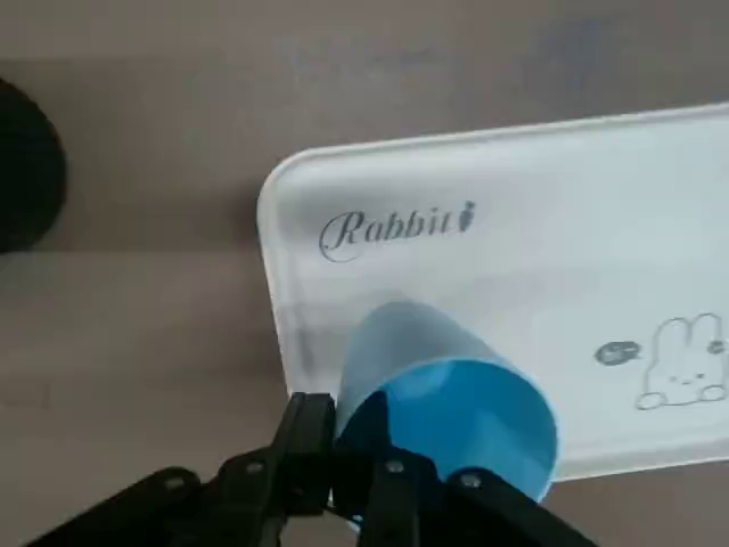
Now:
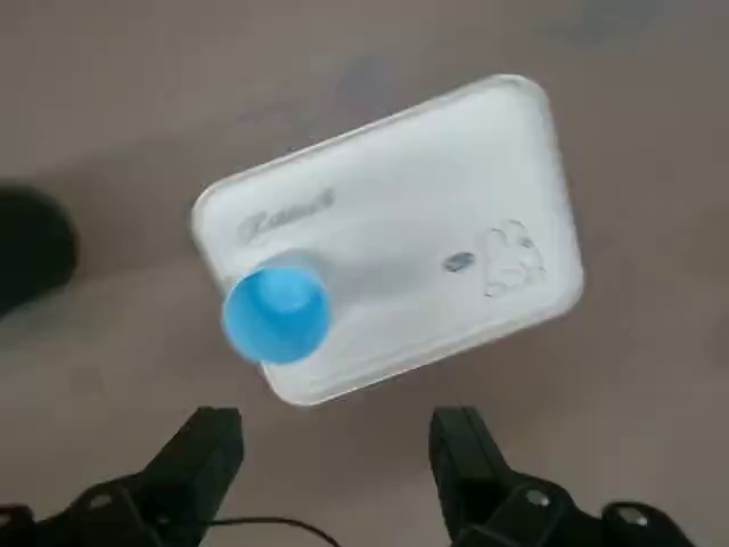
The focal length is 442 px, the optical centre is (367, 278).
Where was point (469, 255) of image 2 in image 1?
[634, 348]
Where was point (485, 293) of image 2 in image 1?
[637, 403]
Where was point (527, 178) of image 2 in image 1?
out of view
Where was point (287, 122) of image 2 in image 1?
[439, 86]
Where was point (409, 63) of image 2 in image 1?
[646, 44]
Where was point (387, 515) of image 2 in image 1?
out of view
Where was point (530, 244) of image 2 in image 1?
[719, 348]
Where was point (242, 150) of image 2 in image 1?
[357, 112]
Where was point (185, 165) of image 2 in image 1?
[263, 112]
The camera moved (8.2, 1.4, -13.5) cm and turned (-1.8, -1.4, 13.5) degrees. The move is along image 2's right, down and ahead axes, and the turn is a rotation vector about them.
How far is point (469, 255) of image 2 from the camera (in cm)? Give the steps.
Same point in image 1: (634, 348)
Lens distortion: small
Without the rotation = (634, 348) rotated by (1.8, 1.4, -13.5) degrees = (656, 269)
Disparity in x = 656 - 469 = 187 px
Pixels from centre = 656 - 367 = 289 px
Depth = (focal length * move right - pixels from centre * move ahead) / disparity = (442 * 8.2 - 289 * (-13.5)) / 187 = (3624.4 - (-3901.5)) / 187 = 7525.9 / 187 = 40.2 cm
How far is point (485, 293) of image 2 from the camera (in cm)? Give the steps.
Same point in image 1: (637, 403)
Lens distortion: small
Without the rotation = (637, 403) rotated by (1.8, 1.4, -13.5) degrees = (671, 322)
Disparity in x = 671 - 485 = 186 px
Pixels from centre = 671 - 367 = 304 px
Depth = (focal length * move right - pixels from centre * move ahead) / disparity = (442 * 8.2 - 304 * (-13.5)) / 186 = (3624.4 - (-4104)) / 186 = 7728.4 / 186 = 41.6 cm
